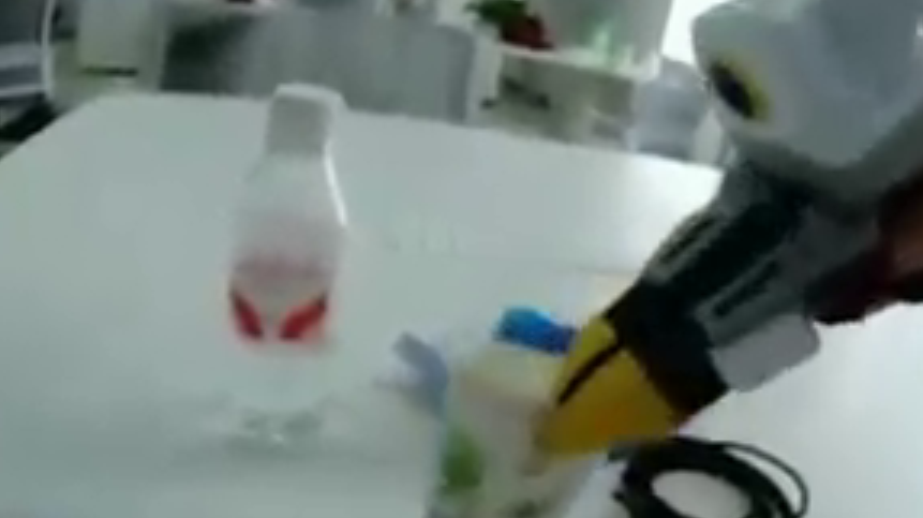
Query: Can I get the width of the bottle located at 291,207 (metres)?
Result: 0.047 m
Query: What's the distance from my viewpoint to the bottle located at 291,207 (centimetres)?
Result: 28.8 cm
